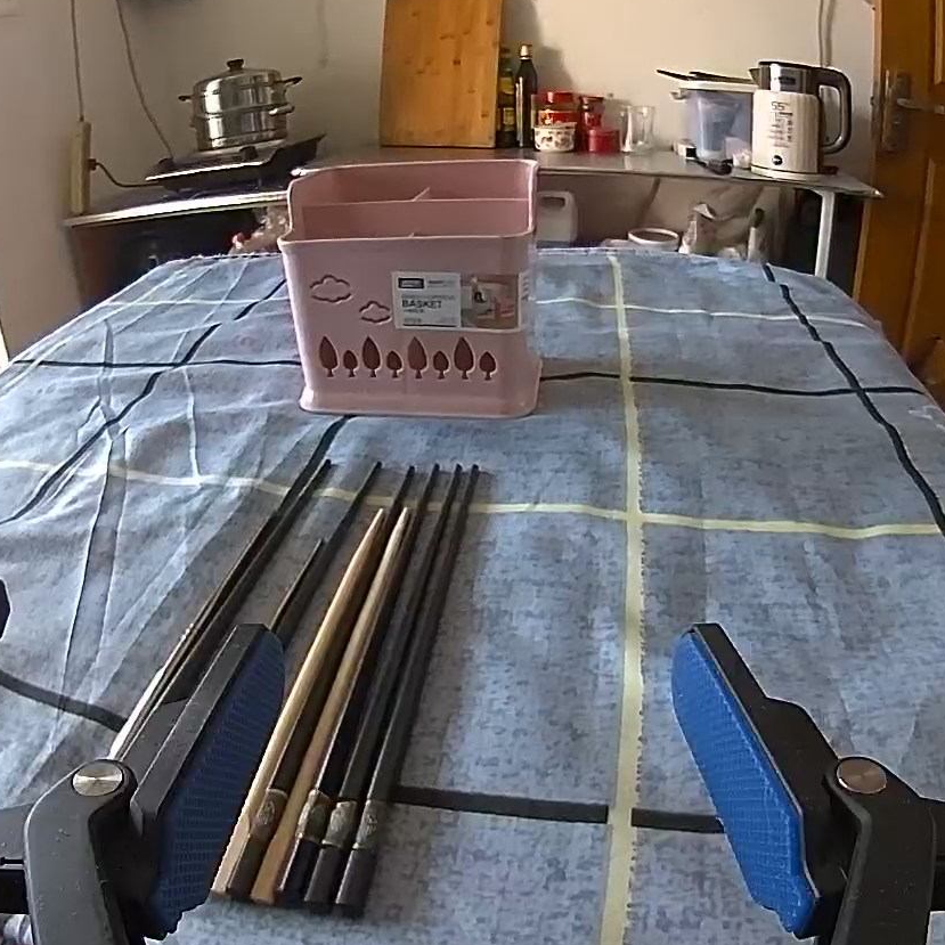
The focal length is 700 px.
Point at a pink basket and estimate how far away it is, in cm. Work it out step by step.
Location: (410, 261)
Edge pixels: (289, 291), (530, 287)
Size in pixels = sqrt((530 - 289)^2 + (291 - 287)^2) = 241 px
Actual size ≈ 14.1 cm
Depth = focal length * actual size / size in pixels = 700 * 14.1 / 241 = 41.0 cm
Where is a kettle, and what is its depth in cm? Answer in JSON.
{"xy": [791, 132], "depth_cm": 115.1}
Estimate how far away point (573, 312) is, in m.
0.564
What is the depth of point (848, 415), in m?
0.393
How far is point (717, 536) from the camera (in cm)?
30.5
